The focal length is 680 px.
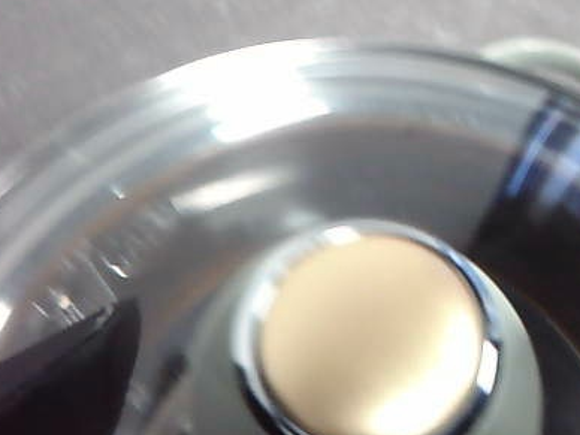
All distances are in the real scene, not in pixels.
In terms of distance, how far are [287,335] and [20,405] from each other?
0.139ft

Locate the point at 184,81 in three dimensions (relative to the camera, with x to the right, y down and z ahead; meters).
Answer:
(-0.034, -0.044, 0.224)

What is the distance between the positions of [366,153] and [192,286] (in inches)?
2.85

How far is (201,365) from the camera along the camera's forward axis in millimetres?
148

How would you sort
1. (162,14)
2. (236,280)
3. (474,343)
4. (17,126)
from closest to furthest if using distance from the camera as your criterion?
(474,343) < (236,280) < (17,126) < (162,14)

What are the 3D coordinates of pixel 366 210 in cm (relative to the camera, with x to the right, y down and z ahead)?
(2.7, -0.3, 23.4)

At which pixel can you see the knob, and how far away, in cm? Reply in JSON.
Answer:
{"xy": [368, 343], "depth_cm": 11.9}

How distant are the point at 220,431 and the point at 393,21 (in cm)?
33.6

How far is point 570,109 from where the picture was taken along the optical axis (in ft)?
0.69

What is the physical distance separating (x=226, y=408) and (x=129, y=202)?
0.09m

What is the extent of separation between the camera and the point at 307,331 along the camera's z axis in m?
0.12

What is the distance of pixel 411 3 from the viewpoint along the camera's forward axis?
1.397 ft

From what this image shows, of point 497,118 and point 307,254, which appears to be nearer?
point 307,254

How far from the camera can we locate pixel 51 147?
0.710 ft

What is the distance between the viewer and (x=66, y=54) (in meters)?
0.42

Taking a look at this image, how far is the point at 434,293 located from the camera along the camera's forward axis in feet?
0.40

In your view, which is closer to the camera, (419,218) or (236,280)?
(236,280)

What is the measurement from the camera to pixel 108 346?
121 mm
